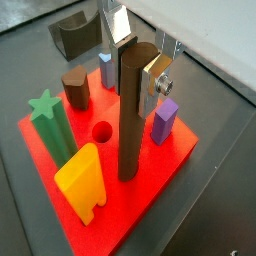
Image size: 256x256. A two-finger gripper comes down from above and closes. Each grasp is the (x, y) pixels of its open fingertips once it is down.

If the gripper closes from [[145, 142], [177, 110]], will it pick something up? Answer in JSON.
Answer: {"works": true}

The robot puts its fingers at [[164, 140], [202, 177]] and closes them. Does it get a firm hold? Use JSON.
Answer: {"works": false, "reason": "finger_hits_object"}

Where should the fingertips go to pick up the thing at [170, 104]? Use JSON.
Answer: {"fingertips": [[152, 115], [173, 136]]}

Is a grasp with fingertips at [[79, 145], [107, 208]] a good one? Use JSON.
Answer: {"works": true}

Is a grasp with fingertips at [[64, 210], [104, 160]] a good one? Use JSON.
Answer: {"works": true}

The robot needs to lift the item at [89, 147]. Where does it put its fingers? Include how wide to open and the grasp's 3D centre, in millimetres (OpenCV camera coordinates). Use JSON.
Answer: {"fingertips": [[56, 192], [110, 172]], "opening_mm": 55, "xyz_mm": [-42, 40, 159]}

